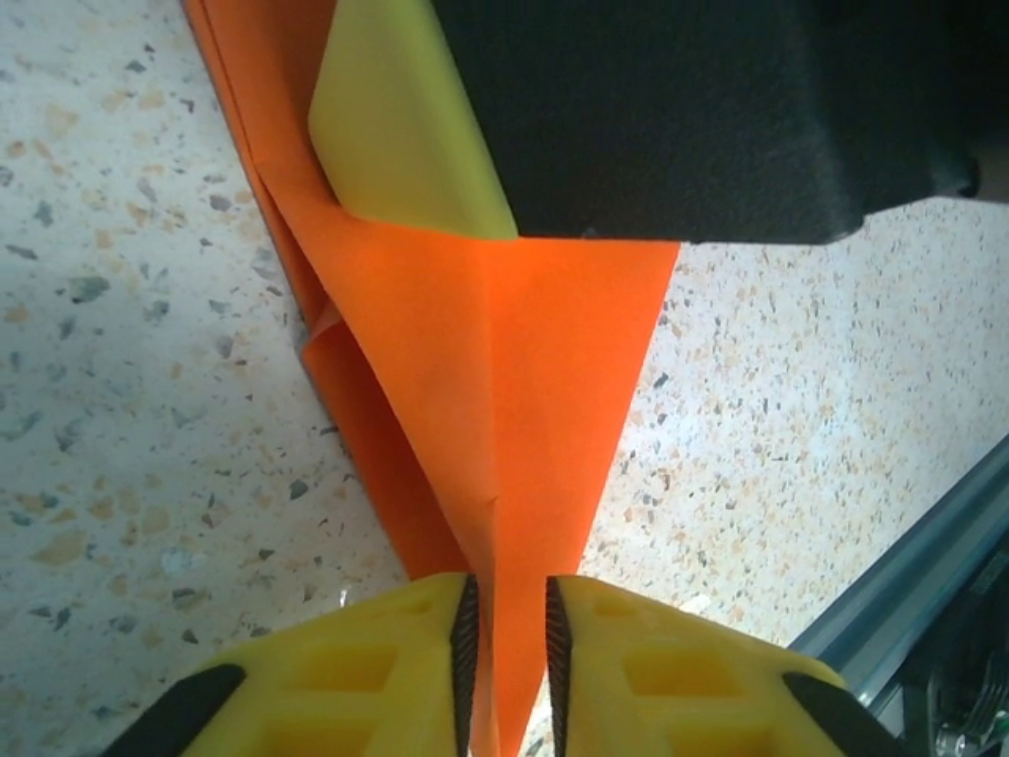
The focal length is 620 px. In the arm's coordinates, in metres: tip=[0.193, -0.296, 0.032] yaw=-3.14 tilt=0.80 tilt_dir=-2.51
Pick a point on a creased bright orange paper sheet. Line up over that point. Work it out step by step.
Creased bright orange paper sheet: at (475, 366)
Spot straight below the gripper: (442, 568)
Gap right in the picture ~ 0.006 m
Gap up in the picture ~ 0.036 m
Picture right, in the arm's axes = (cos(yaw), sin(yaw)) = (cos(-3.14), sin(-3.14)) = (-1.000, -0.002)
Picture up, in the arm's axes = (-sin(yaw), cos(yaw)) = (0.002, -1.000)
Move = gap right * picture right + gap up * picture up = 0.006 * (-1.000, -0.002) + 0.036 * (0.002, -1.000) = (-0.006, -0.036) m
New position = tip + move = (0.193, -0.296) + (-0.006, -0.036) = (0.187, -0.332) m
Distance to move = sqrt((-0.006)**2 + (-0.036)**2) = 0.036 m
Lined up before moving (within 0.02 m)? 0.036 >= 0.02, so no
